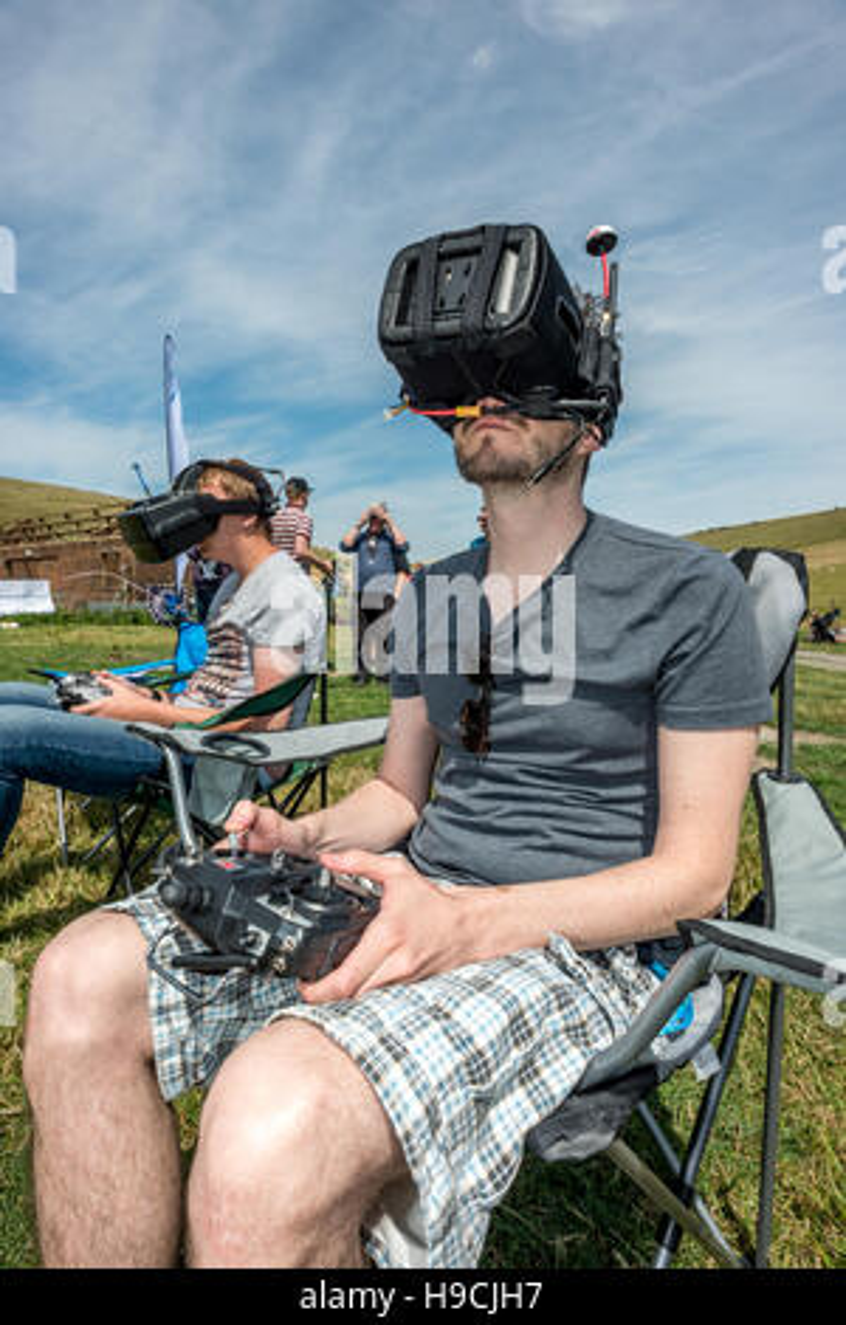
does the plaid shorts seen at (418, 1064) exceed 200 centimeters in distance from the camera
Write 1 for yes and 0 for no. 0
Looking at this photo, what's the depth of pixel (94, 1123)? 93.3 centimeters
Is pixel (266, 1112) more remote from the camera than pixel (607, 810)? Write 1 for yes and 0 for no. 0
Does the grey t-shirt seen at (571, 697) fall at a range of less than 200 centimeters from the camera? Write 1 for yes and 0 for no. 1
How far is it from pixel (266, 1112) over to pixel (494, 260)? 82.4 centimeters
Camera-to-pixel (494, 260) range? 102.9 centimeters
